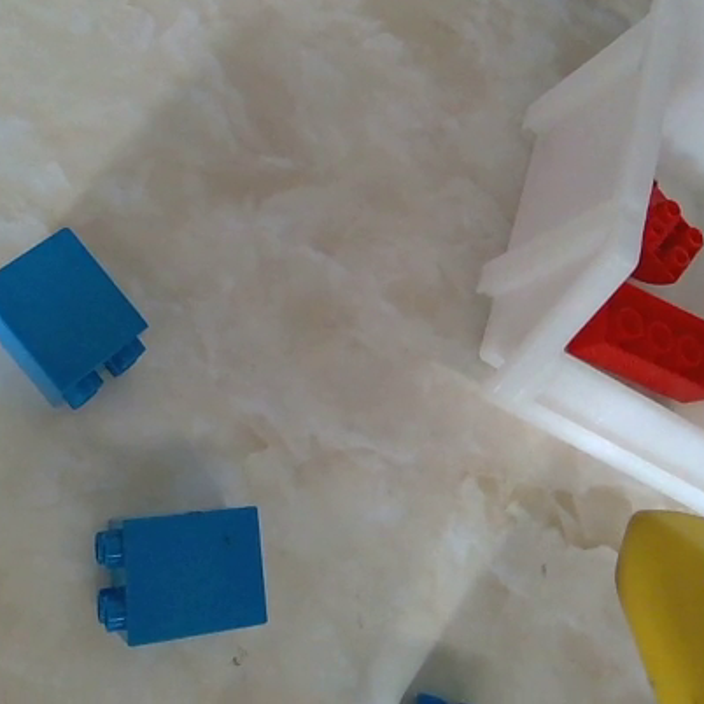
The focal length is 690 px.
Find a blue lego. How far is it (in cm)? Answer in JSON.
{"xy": [186, 570], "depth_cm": 18.6}
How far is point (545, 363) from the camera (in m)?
0.231
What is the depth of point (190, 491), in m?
0.224
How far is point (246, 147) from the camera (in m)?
0.269
